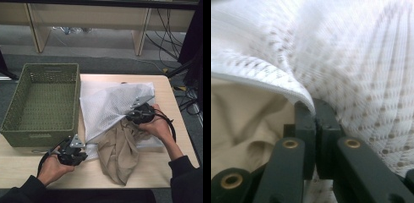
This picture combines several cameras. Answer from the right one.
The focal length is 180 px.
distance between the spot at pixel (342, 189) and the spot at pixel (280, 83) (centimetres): 5.7
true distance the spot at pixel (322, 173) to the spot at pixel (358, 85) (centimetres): 5.0
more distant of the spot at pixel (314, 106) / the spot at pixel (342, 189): spot at pixel (314, 106)
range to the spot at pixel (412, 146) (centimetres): 9.6
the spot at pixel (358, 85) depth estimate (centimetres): 10.2
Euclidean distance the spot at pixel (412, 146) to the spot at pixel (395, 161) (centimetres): 1.1
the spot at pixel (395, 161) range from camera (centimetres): 9.7
